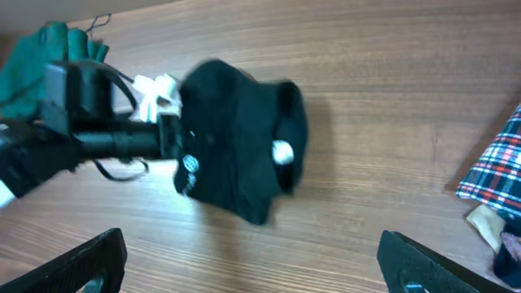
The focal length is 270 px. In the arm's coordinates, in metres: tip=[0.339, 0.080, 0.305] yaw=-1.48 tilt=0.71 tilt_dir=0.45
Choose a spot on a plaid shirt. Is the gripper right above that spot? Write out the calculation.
Plaid shirt: at (491, 183)
Spot straight below the gripper: (319, 216)
Gap right in the image ≈ 0.204 m
Gap up in the image ≈ 0.042 m
Image right, in the arm's axes = (cos(yaw), sin(yaw)) = (cos(-1.48), sin(-1.48)) = (0.091, -0.996)
Image up, in the arm's axes = (-sin(yaw), cos(yaw)) = (0.996, 0.091)
Move = gap right × image right + gap up × image up = 0.204 × (0.091, -0.996) + 0.042 × (0.996, 0.091) = (0.060, -0.199) m
Goal = tip + move = (0.339, 0.080) + (0.060, -0.199) = (0.399, -0.119) m
Length of the move = √(0.060² + (-0.199)²) = 0.208 m
Lined up (within 0.02 m)? 0.208 ≥ 0.02, so no
